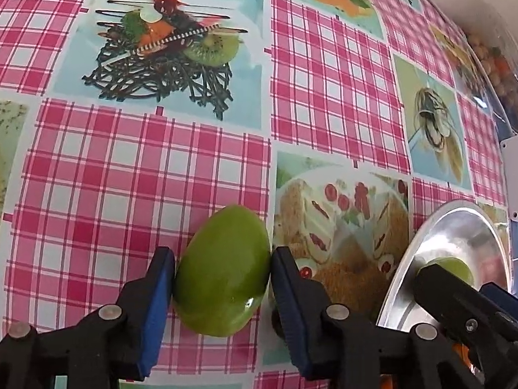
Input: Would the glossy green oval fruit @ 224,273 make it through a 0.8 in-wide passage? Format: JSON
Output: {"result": false}
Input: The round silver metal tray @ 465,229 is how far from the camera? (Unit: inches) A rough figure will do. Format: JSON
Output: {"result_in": 7}
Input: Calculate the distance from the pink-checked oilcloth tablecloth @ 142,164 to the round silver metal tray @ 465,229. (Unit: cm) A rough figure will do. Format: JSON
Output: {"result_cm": 25}
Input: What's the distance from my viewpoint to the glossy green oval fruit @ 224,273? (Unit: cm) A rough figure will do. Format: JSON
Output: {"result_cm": 11}
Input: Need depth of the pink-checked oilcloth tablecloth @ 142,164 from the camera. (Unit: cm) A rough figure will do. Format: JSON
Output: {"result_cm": 14}
